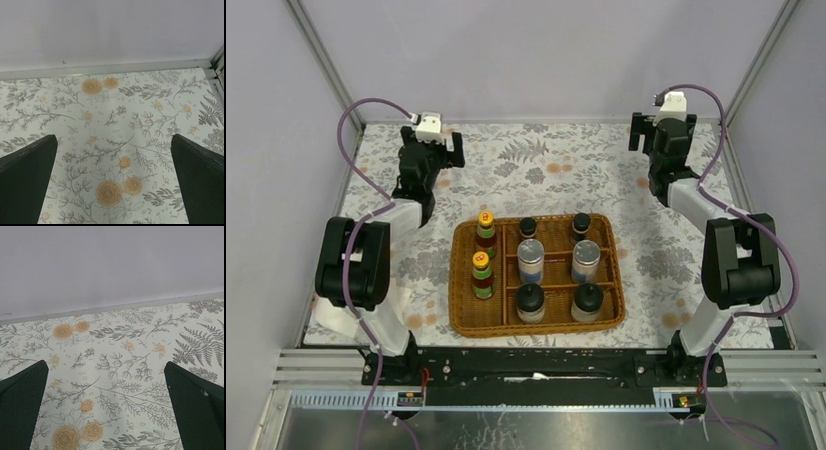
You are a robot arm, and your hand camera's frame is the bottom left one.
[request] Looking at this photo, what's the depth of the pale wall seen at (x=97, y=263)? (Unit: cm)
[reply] It's 36.6 cm away.
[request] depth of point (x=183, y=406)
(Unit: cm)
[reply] The depth is 11.4 cm.
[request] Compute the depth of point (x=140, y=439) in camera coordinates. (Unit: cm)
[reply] Point (x=140, y=439) sits about 28.1 cm away.
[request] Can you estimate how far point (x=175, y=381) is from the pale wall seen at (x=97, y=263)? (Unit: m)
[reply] Somewhere around 0.296 m.
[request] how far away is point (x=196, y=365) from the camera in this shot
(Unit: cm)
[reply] Approximately 34.6 cm.
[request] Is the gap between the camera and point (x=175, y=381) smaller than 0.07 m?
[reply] No
